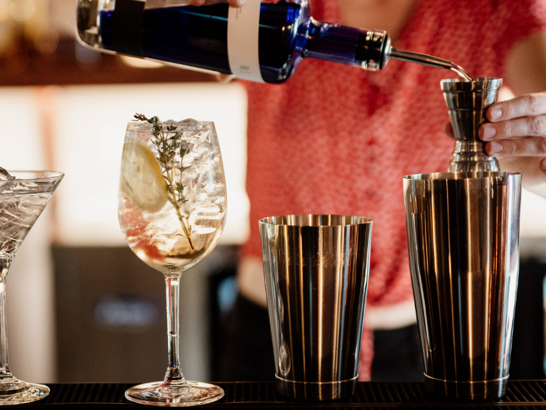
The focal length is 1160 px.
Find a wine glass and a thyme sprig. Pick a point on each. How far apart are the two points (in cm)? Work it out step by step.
Wine glass: pixel (171, 227), depth ≈ 90.1 cm
Thyme sprig: pixel (171, 166), depth ≈ 89.0 cm
Difference across the image ≈ 4.7 cm
Depth difference = 90.1 - 89.0 = 1.1 cm
Total distance = √(difference across the image² + depth difference²) = √(4.7² + 1.1²) = 4.8 cm
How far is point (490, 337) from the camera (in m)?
0.866
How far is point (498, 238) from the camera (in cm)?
85.9
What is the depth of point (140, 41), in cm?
105.0
